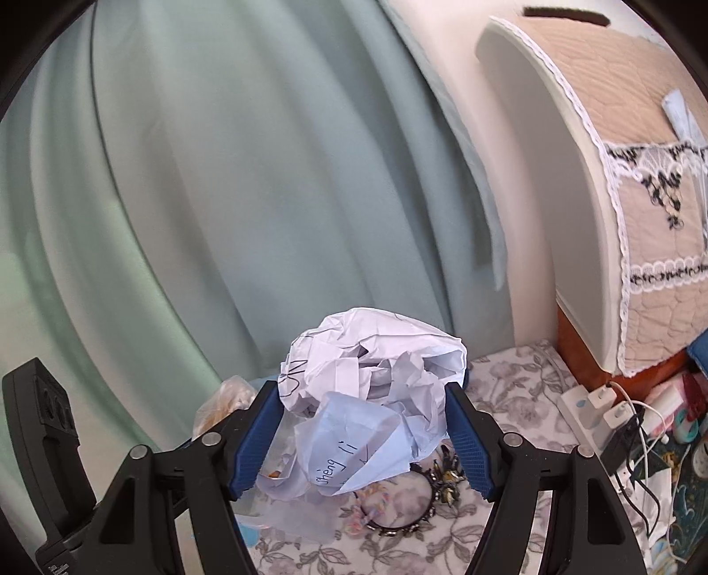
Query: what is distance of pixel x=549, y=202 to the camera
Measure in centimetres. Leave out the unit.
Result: 30.3
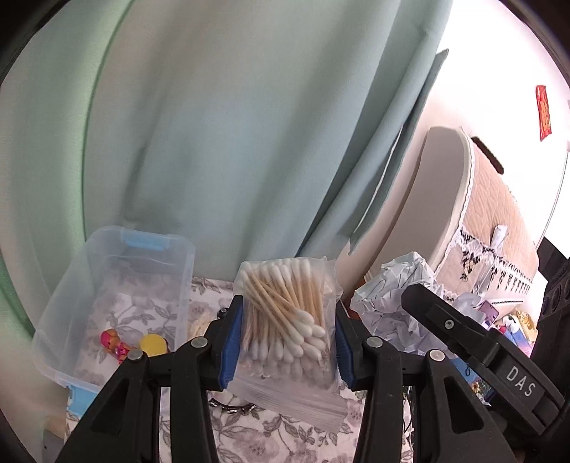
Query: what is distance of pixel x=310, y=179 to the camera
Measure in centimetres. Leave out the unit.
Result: 34.4
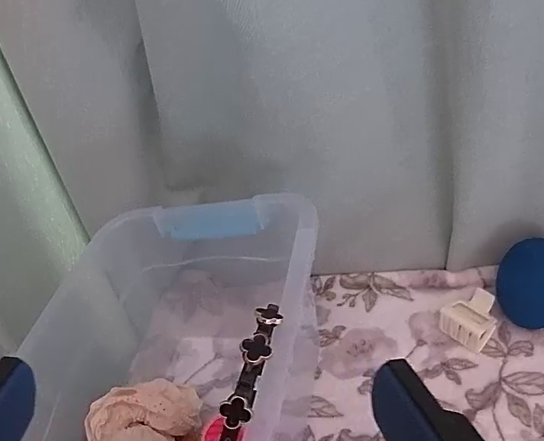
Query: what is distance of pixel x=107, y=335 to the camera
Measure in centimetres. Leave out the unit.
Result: 40.9
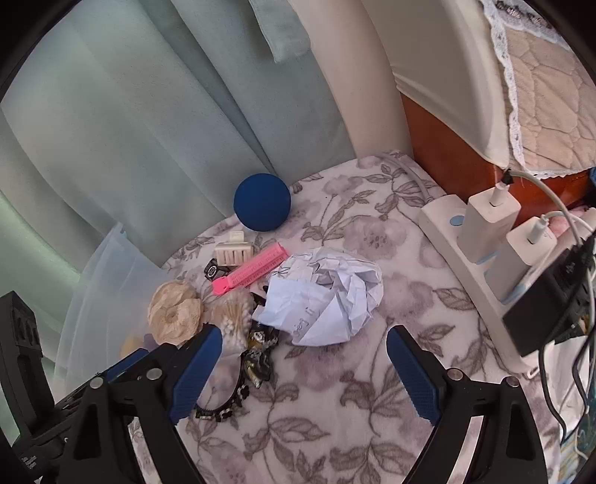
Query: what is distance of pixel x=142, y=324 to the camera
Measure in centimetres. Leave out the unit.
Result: 27.0
